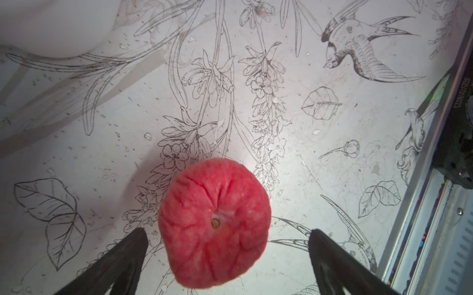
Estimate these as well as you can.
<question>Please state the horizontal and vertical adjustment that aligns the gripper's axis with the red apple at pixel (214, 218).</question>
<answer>To line the gripper up with the red apple at pixel (214, 218), it should move 0.3 in left and 0.5 in up.</answer>
